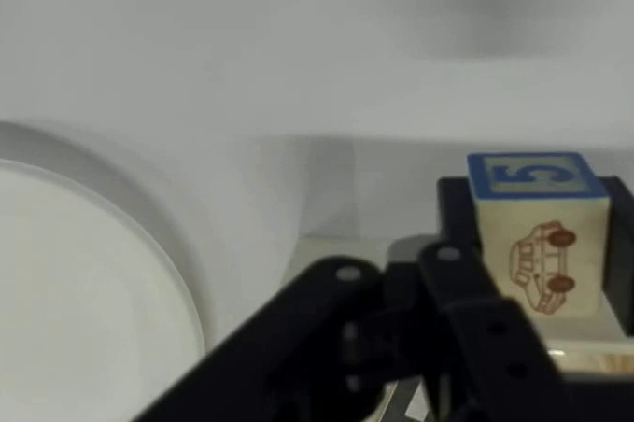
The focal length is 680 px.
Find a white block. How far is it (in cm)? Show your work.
Location: (545, 260)
Endpoints: (538, 152), (541, 318)
Apparent size = √((541 − 538)² + (318 − 152)²) = 166 px
Actual size ≈ 4.1 cm
Distance from the camera = focal length × actual size / apparent size = 680 × 4.1 / 166 = 16.8 cm
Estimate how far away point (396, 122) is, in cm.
24.2
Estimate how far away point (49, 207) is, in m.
0.246
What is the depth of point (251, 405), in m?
0.089
